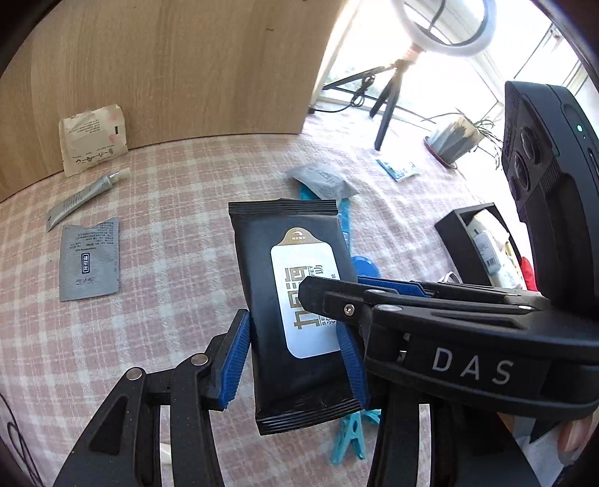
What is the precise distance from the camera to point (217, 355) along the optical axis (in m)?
0.08

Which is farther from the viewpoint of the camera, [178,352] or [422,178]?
[422,178]

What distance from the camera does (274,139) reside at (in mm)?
282

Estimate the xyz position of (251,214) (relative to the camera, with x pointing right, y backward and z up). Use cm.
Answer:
(-2.8, -14.2, 2.4)

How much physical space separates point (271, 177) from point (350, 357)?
0.21m

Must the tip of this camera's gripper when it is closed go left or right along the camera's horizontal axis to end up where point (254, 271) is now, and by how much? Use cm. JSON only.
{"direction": "left", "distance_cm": 2.4}

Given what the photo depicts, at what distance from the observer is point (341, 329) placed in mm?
101

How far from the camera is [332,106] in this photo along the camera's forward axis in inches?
15.16

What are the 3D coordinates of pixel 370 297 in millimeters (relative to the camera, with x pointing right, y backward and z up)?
(28, -83, -17)

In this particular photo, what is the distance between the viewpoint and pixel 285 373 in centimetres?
10.9

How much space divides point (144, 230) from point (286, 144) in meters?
0.21

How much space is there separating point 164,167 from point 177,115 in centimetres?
6.7

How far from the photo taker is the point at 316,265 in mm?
137

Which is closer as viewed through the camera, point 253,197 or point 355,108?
point 253,197

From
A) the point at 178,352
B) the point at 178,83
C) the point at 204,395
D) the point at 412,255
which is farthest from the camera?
the point at 412,255

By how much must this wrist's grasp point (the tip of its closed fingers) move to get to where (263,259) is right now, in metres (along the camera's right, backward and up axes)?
(-0.019, -0.001, 0.031)

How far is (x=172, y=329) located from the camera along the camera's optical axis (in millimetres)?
150

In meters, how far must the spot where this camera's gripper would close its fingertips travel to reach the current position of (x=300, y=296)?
0.01

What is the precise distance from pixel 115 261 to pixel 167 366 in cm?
9.9

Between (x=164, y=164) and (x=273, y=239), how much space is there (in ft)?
0.56

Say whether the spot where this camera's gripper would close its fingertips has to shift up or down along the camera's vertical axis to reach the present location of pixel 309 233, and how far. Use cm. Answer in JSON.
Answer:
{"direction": "up", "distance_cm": 4.7}

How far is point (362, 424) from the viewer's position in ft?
0.51

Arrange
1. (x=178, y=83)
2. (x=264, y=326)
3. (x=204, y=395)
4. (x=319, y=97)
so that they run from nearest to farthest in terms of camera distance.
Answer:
(x=204, y=395), (x=264, y=326), (x=178, y=83), (x=319, y=97)

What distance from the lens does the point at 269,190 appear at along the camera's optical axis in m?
0.24

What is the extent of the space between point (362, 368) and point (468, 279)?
0.31 m

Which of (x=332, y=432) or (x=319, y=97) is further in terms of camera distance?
(x=319, y=97)

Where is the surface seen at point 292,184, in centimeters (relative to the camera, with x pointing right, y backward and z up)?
(-0.4, -25.3, 7.7)
